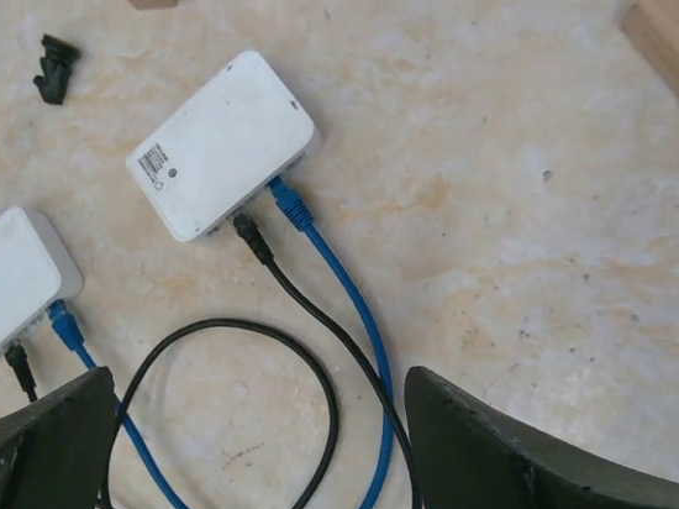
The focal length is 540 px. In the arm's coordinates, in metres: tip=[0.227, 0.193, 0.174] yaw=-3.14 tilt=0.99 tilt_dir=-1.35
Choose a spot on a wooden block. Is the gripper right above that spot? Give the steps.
Wooden block: pixel (668, 31)
Going straight down, the gripper lands at: (353, 359)
Offset right in the image ≈ 0.151 m
Offset up in the image ≈ 0.151 m
Image right, in the arm's axes = (cos(yaw), sin(yaw)) = (cos(-3.14), sin(-3.14)) = (-1.000, -0.002)
Image up, in the arm's axes = (-sin(yaw), cos(yaw)) = (0.002, -1.000)
Move = offset right · image right + offset up · image up = 0.151 · (-1.000, -0.002) + 0.151 · (0.002, -1.000) = (-0.151, -0.151) m
Goal = tip + move = (0.227, 0.193) + (-0.151, -0.151) = (0.076, 0.042) m
Distance to move = √((-0.151)² + (-0.151)²) = 0.214 m
Lined up (within 0.02 m)? 0.214 ≥ 0.02, so no
